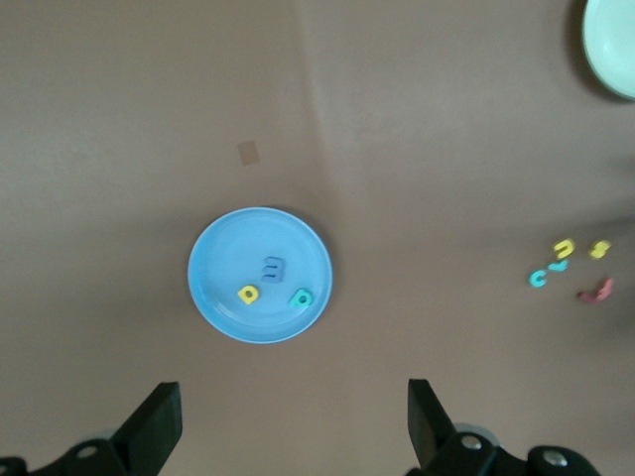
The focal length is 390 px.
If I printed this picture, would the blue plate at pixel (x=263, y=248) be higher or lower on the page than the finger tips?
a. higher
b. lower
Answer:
a
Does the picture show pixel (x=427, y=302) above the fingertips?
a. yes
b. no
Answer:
a
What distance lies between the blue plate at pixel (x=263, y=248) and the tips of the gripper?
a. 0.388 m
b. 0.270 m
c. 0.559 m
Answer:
a
